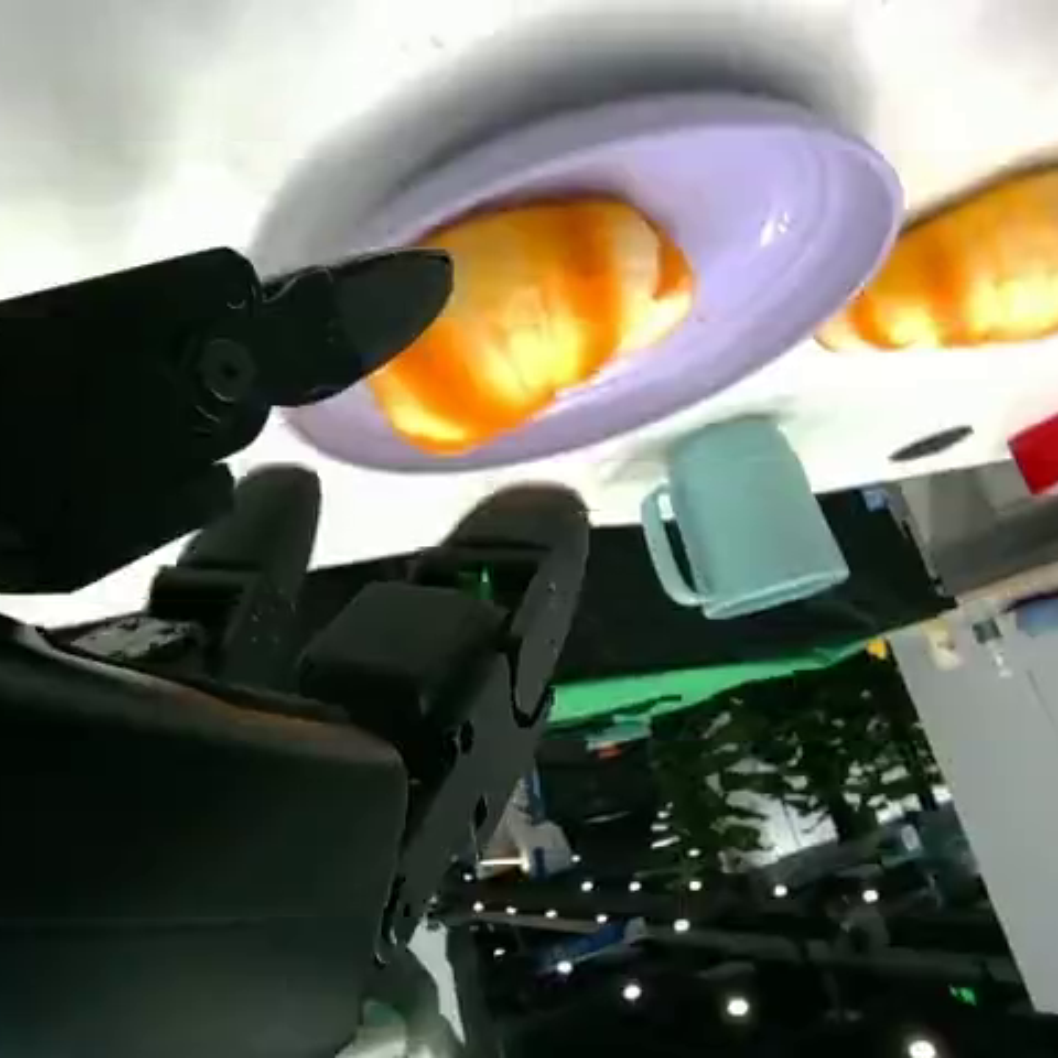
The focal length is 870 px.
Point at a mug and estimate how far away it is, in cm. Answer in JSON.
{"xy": [759, 541], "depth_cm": 43.7}
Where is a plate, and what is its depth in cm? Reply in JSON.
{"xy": [783, 208], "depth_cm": 25.8}
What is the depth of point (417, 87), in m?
0.192
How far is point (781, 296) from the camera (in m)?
0.302
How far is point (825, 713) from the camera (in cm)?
389.1
